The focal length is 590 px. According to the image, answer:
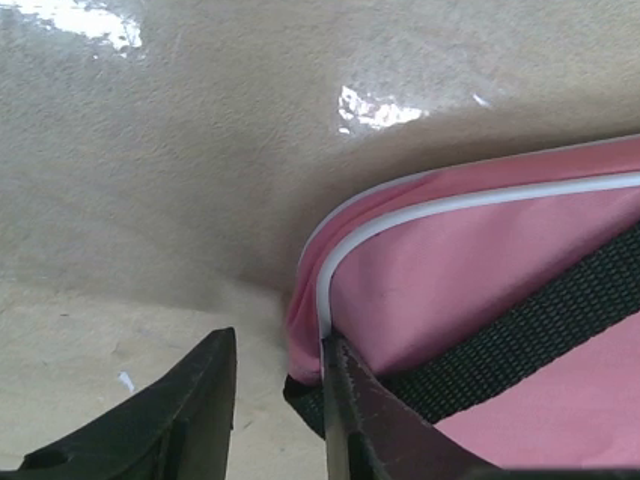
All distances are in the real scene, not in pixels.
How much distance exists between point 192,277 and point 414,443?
8.7cm

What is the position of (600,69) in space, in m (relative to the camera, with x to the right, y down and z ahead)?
(0.062, -0.038, 0.131)

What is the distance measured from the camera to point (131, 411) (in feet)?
0.30

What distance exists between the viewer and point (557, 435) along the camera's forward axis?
0.539 feet

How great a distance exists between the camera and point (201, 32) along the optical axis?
0.12 metres

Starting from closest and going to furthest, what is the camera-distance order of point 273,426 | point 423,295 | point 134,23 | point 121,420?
point 121,420
point 134,23
point 423,295
point 273,426

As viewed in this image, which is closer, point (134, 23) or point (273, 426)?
point (134, 23)

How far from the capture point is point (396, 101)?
0.13 meters

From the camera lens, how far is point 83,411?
17.5 centimetres

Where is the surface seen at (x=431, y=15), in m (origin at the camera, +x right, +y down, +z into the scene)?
(0.023, -0.046, 0.121)

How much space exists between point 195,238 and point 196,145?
25mm

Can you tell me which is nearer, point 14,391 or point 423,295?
point 423,295

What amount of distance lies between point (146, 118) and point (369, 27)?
51 millimetres

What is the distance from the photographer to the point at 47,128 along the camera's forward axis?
12.6 centimetres

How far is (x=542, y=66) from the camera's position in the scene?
0.13m

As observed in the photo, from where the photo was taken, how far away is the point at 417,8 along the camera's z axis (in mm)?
120

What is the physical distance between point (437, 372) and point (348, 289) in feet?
0.10

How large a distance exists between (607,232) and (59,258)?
0.13m

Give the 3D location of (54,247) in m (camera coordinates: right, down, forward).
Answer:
(-0.065, 0.002, 0.143)

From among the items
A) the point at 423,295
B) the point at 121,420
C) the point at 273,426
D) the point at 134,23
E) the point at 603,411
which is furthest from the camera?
the point at 273,426

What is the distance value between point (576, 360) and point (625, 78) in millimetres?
70

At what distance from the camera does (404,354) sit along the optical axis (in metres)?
0.14

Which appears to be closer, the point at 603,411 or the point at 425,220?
the point at 425,220
